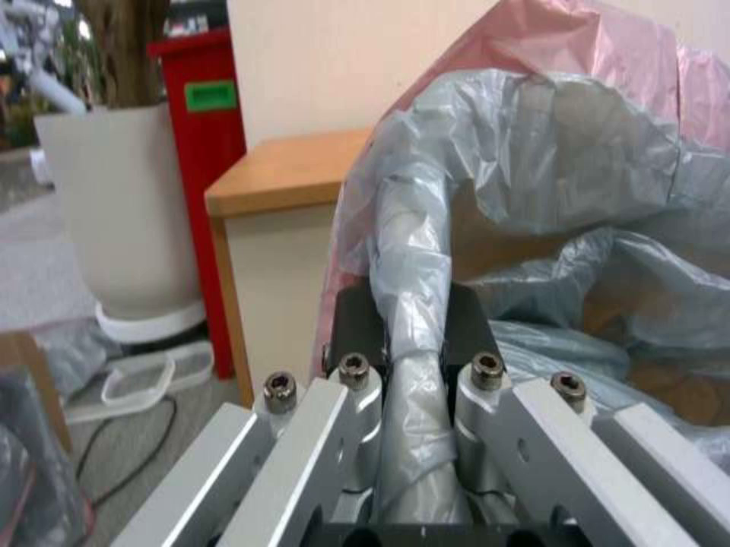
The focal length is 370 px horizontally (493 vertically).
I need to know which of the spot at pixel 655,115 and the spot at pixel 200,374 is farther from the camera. The spot at pixel 200,374.
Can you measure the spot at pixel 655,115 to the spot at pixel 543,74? ~4.3 cm.
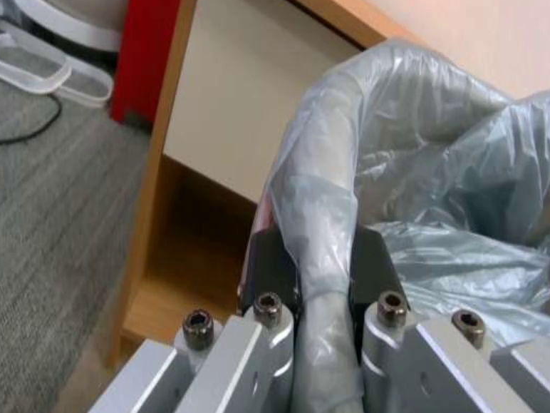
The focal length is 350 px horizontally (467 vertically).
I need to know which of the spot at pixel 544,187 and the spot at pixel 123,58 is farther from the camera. The spot at pixel 123,58.
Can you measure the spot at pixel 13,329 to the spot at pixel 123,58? ~51.0 cm.
